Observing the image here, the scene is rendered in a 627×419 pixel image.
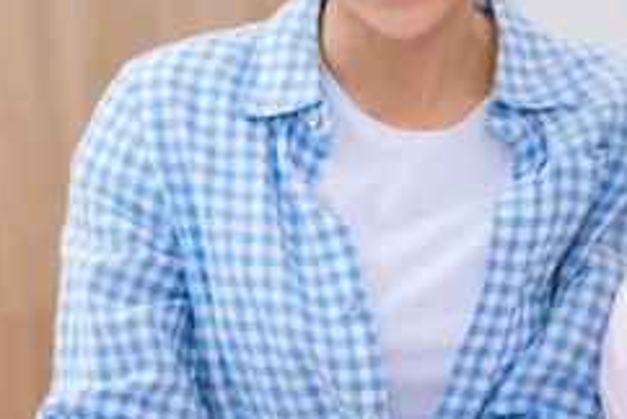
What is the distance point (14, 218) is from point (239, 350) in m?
1.65

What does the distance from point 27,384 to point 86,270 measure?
1707mm

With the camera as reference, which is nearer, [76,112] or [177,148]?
[177,148]

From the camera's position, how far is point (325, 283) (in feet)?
6.00

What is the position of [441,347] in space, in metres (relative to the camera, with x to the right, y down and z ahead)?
(0.10, 0.11, 1.85)

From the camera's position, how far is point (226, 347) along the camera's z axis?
72.9 inches

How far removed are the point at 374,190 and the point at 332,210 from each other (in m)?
0.04

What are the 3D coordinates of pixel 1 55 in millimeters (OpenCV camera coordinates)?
(-462, -229, 3425)

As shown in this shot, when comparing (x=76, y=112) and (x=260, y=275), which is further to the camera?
(x=76, y=112)

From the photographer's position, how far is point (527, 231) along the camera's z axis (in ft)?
5.96

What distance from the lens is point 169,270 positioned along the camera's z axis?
72.4 inches

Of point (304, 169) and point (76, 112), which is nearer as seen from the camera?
point (304, 169)

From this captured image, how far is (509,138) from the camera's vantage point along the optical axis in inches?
73.4

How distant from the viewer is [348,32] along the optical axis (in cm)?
189

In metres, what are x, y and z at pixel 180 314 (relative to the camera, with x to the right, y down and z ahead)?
(-0.11, 0.08, 1.84)

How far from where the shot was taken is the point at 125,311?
5.89ft

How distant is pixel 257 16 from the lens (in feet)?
11.9

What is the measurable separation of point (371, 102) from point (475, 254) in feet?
0.52

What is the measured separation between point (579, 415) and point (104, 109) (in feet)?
1.51

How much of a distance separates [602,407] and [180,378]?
1.09 ft

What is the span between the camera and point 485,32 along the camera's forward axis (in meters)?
1.94
